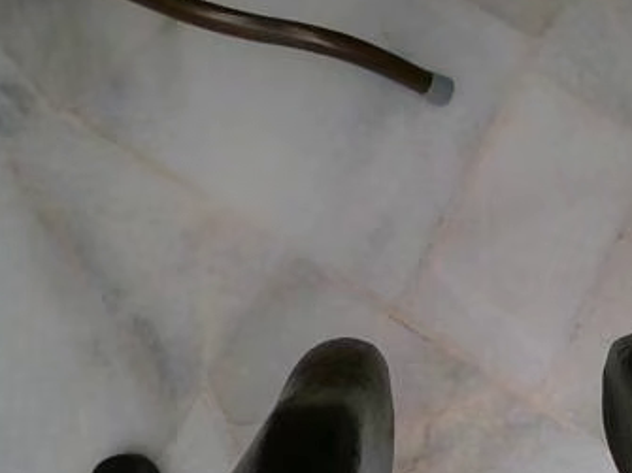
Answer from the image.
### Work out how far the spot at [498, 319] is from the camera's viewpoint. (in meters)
0.661 meters

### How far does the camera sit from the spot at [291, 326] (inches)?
27.5 inches

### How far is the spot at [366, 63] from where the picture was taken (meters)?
0.666 meters

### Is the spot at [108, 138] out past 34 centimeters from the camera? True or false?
true

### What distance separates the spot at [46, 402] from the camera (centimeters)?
72.7 centimeters

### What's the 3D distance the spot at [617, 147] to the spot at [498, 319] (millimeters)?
193 millimeters

